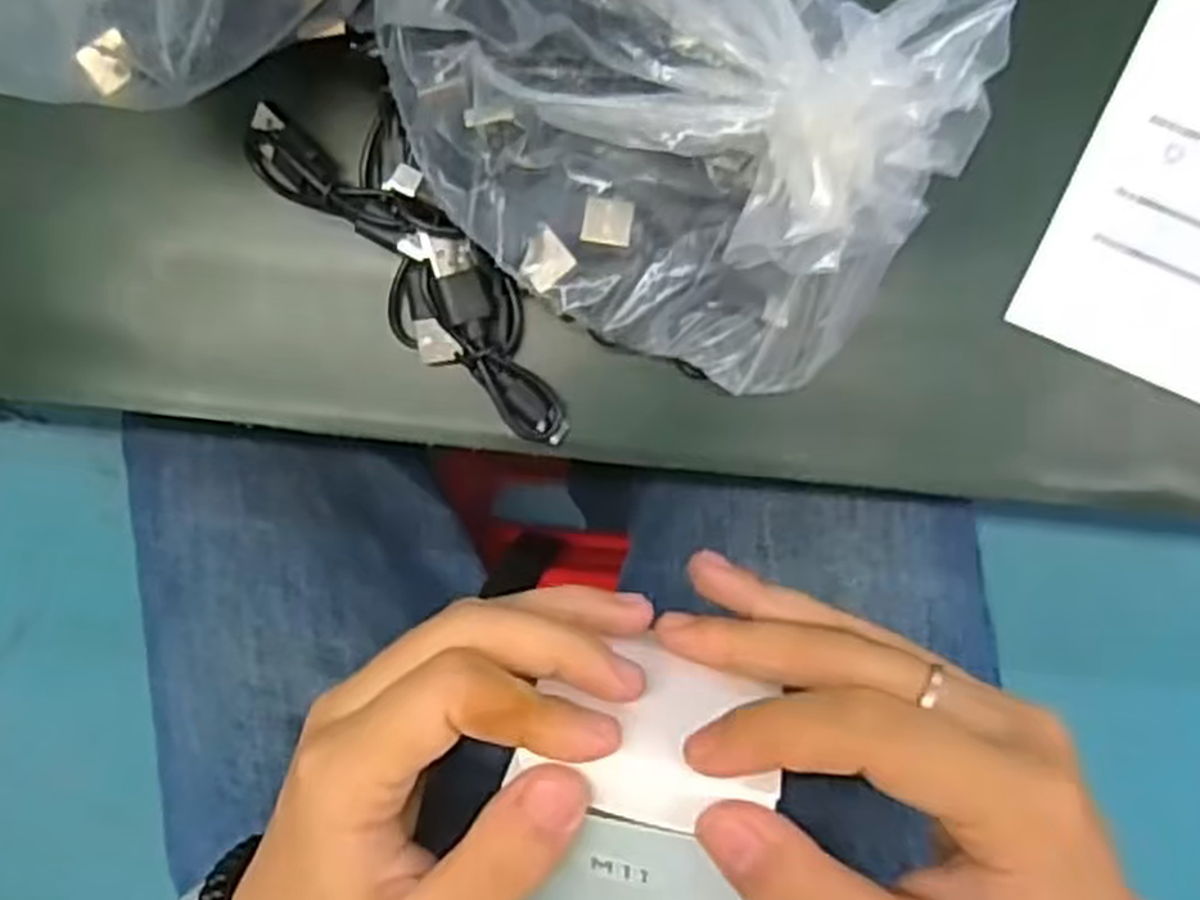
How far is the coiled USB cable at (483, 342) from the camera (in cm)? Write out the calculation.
Edge pixels: (396, 268), (569, 420)
Actual span ≈ 6.1 cm
Span in pixels = √((569 - 396)² + (420 - 268)²) = 230 px
Focal length ≈ 990 px
Depth = focal length · actual span / span in pixels = 990 · 6.1 / 230 = 26.3 cm
